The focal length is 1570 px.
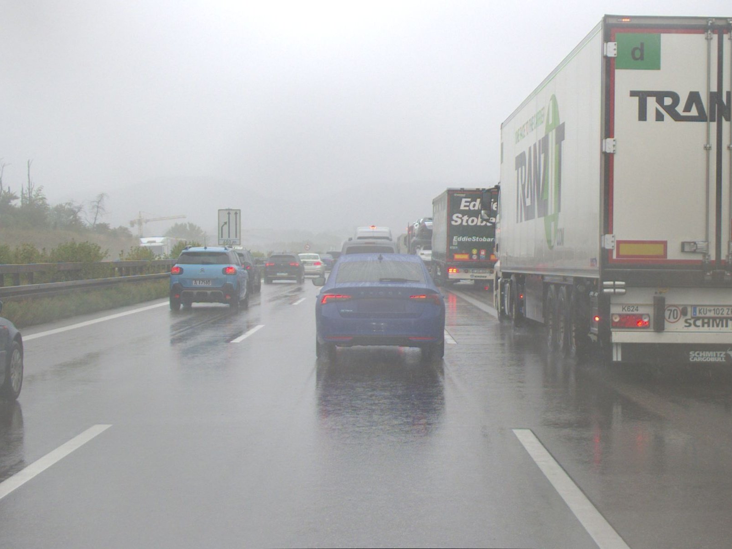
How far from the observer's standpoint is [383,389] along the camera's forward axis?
66.7 feet

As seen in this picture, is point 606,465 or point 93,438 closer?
point 93,438

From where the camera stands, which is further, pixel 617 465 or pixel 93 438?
pixel 617 465

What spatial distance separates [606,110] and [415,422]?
544 cm

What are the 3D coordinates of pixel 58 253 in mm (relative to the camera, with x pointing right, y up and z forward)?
(-6983, 484, 35718)

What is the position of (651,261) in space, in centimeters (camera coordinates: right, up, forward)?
(309, 14, 1690)

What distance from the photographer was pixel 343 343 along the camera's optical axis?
20.3 m

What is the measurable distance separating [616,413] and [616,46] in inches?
155

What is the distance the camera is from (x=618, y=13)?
16.8 meters

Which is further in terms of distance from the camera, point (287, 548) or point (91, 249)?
point (91, 249)

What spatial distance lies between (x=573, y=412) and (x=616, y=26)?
166 inches

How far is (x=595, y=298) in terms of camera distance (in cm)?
1704

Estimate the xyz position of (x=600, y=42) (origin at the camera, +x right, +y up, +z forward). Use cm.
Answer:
(277, 271, 1844)

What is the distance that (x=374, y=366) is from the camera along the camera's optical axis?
66.7 ft

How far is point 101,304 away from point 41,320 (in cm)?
606

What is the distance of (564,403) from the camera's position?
1694 cm

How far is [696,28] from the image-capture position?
16857 millimetres

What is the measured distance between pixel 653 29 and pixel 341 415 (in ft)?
21.5

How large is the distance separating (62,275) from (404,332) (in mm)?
16508

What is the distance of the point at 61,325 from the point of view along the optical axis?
101ft

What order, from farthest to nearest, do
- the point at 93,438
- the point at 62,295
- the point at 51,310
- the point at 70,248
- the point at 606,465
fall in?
the point at 70,248 → the point at 62,295 → the point at 51,310 → the point at 606,465 → the point at 93,438

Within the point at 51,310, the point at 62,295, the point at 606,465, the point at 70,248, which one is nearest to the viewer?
the point at 606,465

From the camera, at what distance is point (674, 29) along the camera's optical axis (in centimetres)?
1688
